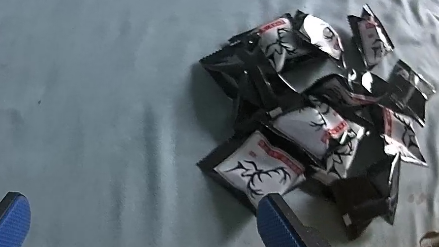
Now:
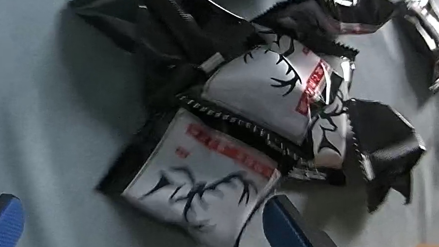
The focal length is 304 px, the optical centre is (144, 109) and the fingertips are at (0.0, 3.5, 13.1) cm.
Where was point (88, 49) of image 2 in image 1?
[208, 90]
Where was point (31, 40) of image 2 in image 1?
[171, 77]
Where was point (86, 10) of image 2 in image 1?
[211, 67]
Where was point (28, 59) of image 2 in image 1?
[168, 88]
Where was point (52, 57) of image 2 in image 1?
[184, 90]
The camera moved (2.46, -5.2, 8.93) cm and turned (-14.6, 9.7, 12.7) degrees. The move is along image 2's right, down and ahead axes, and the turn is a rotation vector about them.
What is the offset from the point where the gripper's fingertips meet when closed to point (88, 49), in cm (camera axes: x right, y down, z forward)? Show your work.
Match in image 1: (208, 90)
Lens distortion: small
Corrected for the turn = (208, 90) rotated by (14.6, -9.7, -12.7) degrees = (143, 2)
Parallax in x = 143 - 88 = 55 px
Pixels from centre = 143 - 144 = -1 px
Depth = (focal length · move right - pixels from centre · move ahead) / parallax = (304 · 2.46 - (-1) · 8.93) / 55 = (747.84 - (-8.93)) / 55 = 756.77 / 55 = 13.8 cm
Right of the camera = (x - centre x) · depth / focal length = (88 - 144) · 13.8 / 304 = -2.5 cm
Down from the camera = (y - centre y) · depth / focal length = (49 - 109) · 13.8 / 304 = -2.7 cm
Offset = (right, down, depth) - fingertips = (-2.5, -2.7, 13.8) - (0.0, 3.5, 13.1) = (-2.5, -6.2, 0.7) cm
If I closed now, would that point be between the fingertips? no
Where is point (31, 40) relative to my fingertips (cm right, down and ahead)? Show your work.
Match in image 1: (171, 77)
Lens distortion: too large to triangulate
Depth ≈ 13.9 cm
Right of the camera ≈ -5.5 cm
Down from the camera ≈ -3.3 cm
Offset = (right, down, depth) - fingertips = (-5.5, -3.3, 13.9) - (0.0, 3.5, 13.1) = (-5.5, -6.8, 0.8) cm
If I closed now, would that point be between the fingertips? no
